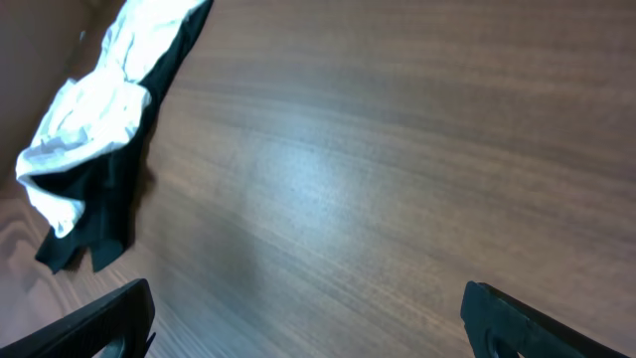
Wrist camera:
how far left-right is the black garment near x=97, y=183 relative to the hand
[millimeters] Digits only. Positive means right. Answer: -293
How far does the TCP still need to travel forward to reach the level of the black garment near x=97, y=183 (millimeters)? Digits only. Answer: 313
